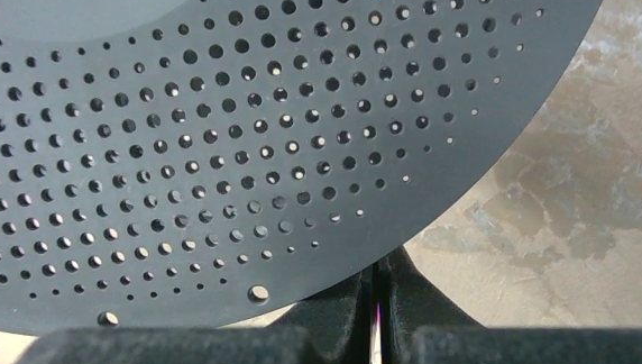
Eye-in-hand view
1. Looking at this photo, what's the depth of the surface at (x=420, y=118), in centimeters? No need to be exact. Just the number.
9
2. Distance of the surface at (x=48, y=207) from the lens, in centimeters? No need to be exact. Just the number.
10
3. How far off is the surface at (x=350, y=74) from whoever took this picture, in centimeters? No need to be exact. Just the number.
8
4. Give me the range from the camera to the surface at (x=26, y=228). Use centimeters. No need to be exact. Just the number.
10
5. Has the surface at (x=162, y=197) got more than 7 cm of space between it and the camera? (yes/no)
yes
6. the depth at the surface at (x=235, y=63), in centimeters? No need to be exact. Just the number.
9
